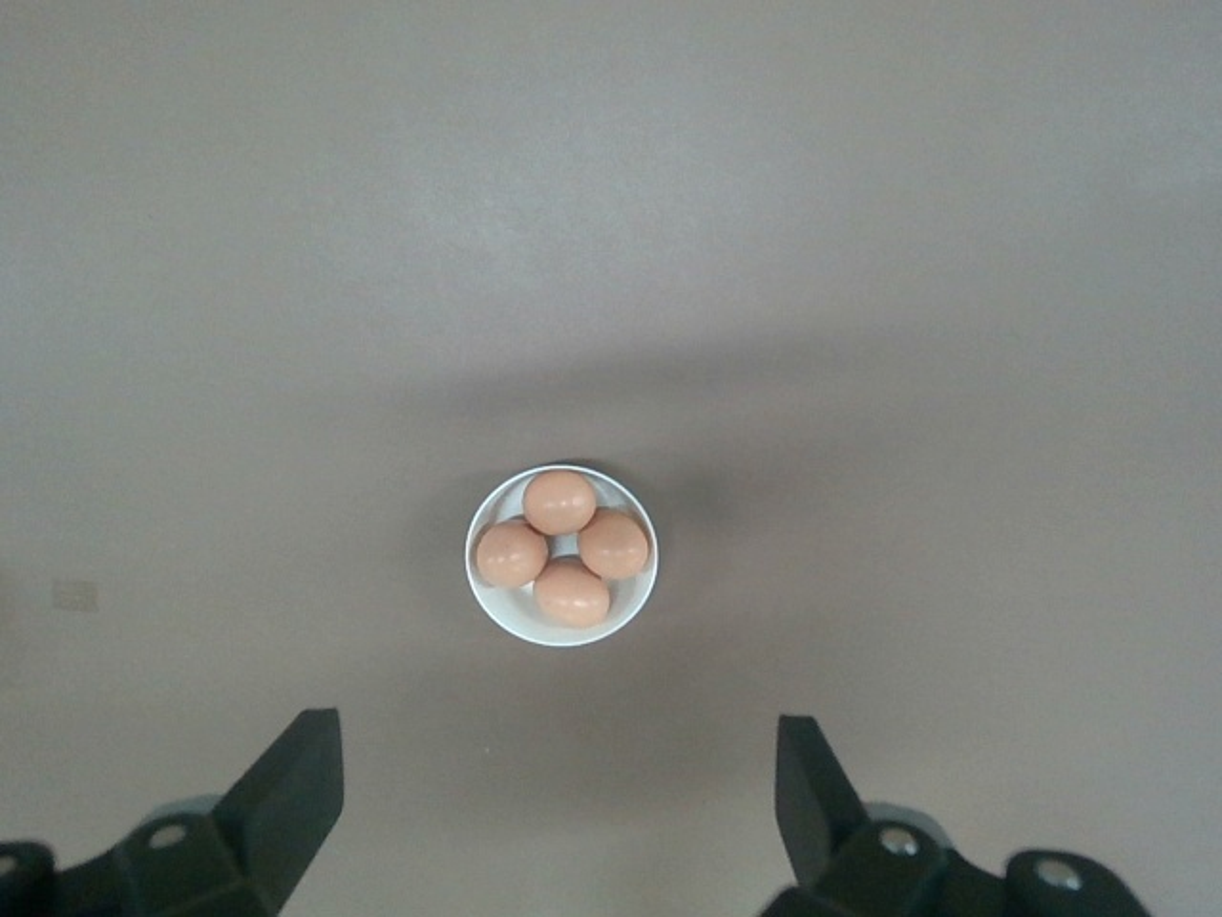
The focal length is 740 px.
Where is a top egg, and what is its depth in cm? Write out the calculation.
Pixel: (558, 501)
Endpoints: (524, 502), (596, 502)
Apparent span = 596 − 524 = 72 px
Real span ≈ 4.5 cm
Distance from the camera = focal length × real span / apparent span = 740 × 4.5 / 72 = 46.2 cm
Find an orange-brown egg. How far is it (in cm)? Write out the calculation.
Pixel: (569, 593)
Endpoints: (544, 571), (599, 621)
Apparent span = √((599 − 544)² + (621 − 571)²) = 74 px
Real span ≈ 4.6 cm
Distance from the camera = focal length × real span / apparent span = 740 × 4.6 / 74 = 46.0 cm
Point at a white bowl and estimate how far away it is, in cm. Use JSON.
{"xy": [510, 606], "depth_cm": 47.5}
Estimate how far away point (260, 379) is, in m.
0.47
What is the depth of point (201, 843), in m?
0.10
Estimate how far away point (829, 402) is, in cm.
48.7
